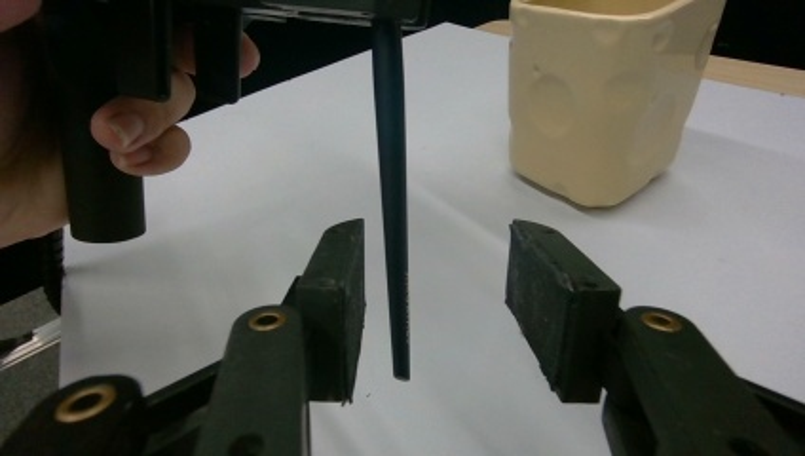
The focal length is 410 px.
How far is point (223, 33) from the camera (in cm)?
14.0
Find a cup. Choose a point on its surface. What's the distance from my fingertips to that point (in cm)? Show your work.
Where the fingertips would meet: at (434, 251), depth ≈ 11.2 cm
Cup: at (608, 56), depth ≈ 17.9 cm
Ahead = object depth - fingertip depth = 17.9 - 11.2 = 6.7 cm
Right of the fingertips ≈ 8.2 cm
Down from the fingertips ≈ -8.1 cm
Total distance = sqrt(ahead^2 + right^2 + down^2) = sqrt(6.7^2 + 8.2^2 + (-8.1)^2) = 13.3 cm
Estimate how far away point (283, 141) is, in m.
0.38
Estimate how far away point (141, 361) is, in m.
0.21
